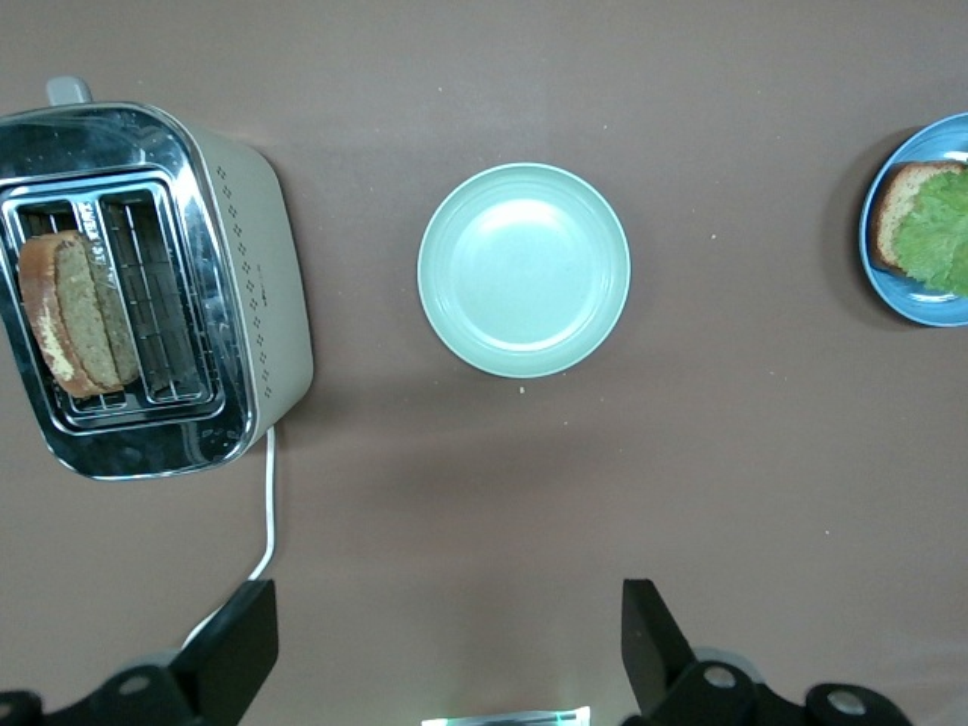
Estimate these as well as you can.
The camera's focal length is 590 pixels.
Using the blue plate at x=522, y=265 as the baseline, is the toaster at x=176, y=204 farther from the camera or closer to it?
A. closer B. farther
A.
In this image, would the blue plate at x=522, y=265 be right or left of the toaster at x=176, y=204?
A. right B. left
A.
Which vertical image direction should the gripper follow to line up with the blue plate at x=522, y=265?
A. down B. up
B.
